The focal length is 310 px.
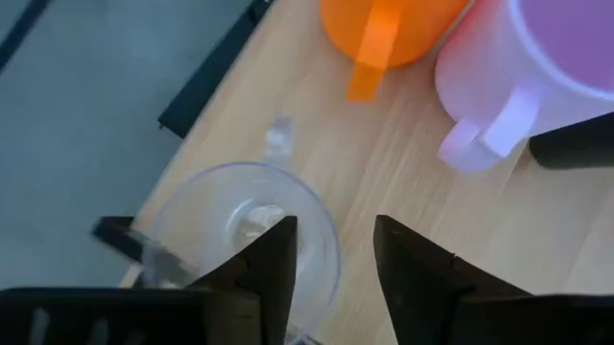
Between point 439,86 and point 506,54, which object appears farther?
point 439,86

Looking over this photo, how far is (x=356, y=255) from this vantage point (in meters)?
0.19

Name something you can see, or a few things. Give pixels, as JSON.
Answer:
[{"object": "clear tumbler", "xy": [216, 216]}]

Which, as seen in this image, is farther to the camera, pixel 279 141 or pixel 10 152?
pixel 10 152

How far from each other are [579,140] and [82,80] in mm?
1431

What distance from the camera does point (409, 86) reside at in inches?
8.10

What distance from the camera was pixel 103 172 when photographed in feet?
3.61

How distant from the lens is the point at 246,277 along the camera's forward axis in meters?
0.06

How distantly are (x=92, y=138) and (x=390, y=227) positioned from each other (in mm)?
1317

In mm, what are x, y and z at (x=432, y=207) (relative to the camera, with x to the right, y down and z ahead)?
(78, 20, 197)

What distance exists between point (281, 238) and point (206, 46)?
1232 mm

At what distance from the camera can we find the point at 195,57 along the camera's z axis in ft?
3.76

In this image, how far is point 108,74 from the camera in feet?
3.75

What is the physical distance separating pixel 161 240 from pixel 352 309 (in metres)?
0.12

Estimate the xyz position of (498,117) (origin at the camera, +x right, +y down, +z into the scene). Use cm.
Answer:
(8.9, -2.7, 14.5)

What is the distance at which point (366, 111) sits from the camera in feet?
0.67

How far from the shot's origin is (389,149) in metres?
0.20

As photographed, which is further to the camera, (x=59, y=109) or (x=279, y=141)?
(x=59, y=109)
